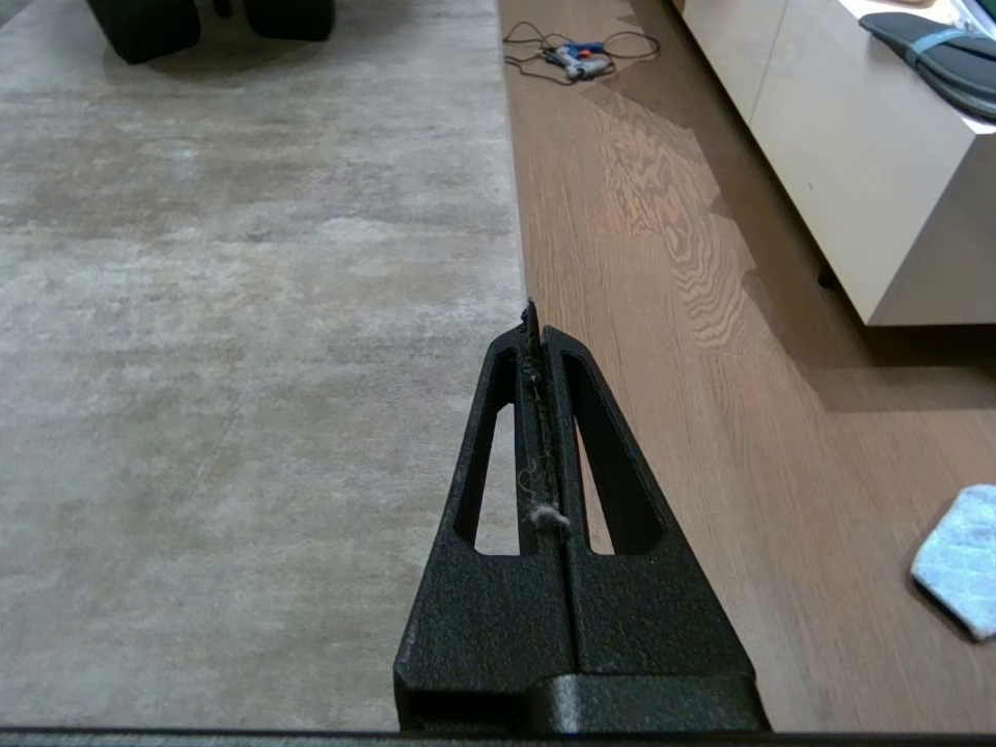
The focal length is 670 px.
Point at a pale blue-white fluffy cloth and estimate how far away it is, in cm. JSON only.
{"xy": [992, 569], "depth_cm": 77.1}
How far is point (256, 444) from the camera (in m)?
0.938
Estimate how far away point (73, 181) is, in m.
1.363
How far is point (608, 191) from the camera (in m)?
1.356
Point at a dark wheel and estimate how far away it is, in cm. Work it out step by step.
Position in the image: (162, 34)
Edge pixels: (103, 32), (199, 32)
Size in the image = 199 − 103 = 96 px
Actual size ≈ 23.2 cm
Distance = focal length × actual size / size in the image = 670 × 23.2 / 96 = 161.9 cm
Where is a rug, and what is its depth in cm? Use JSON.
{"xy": [167, 260], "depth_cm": 119.7}
